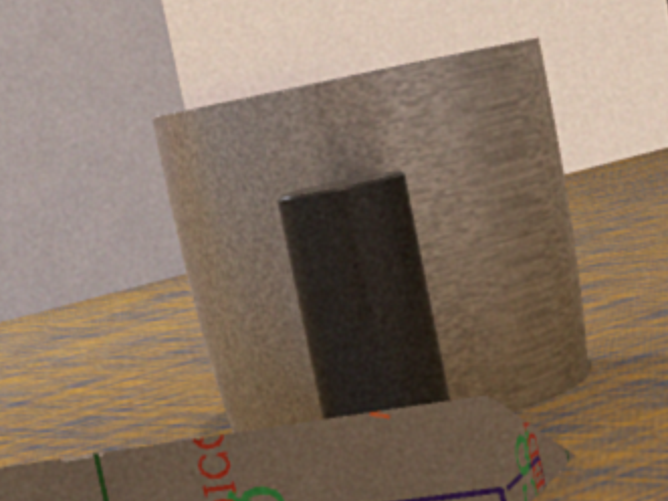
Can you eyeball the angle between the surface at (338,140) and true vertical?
0°
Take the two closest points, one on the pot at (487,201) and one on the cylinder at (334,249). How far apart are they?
1.3 cm
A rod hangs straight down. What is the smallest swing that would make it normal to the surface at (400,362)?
90°
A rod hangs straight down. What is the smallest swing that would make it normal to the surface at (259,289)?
88°
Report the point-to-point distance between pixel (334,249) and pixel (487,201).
6.6 cm
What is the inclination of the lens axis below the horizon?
5°
